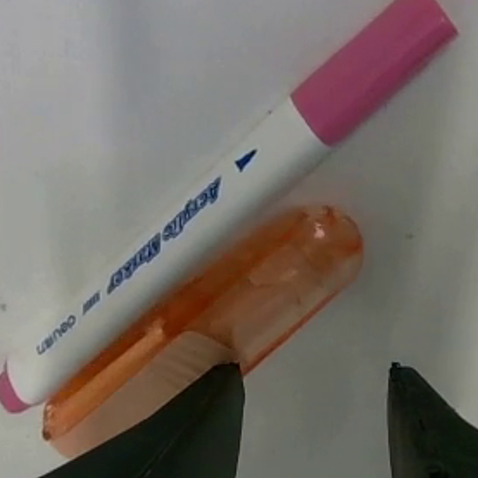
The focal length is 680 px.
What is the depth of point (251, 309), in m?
0.142
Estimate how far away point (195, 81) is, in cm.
12.4
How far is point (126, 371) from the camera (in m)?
0.145
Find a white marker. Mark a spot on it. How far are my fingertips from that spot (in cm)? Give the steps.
Where the fingertips would meet: at (310, 380), depth ≈ 14.9 cm
White marker: at (397, 44), depth ≈ 12.1 cm
Ahead = object depth - fingertip depth = 12.1 - 14.9 = -2.8 cm
Right of the fingertips ≈ 1.7 cm
Down from the fingertips ≈ -6.4 cm
Total distance = √(ahead² + right² + down²) = √((-2.8)² + 1.7² + (-6.4)²) = 7.2 cm
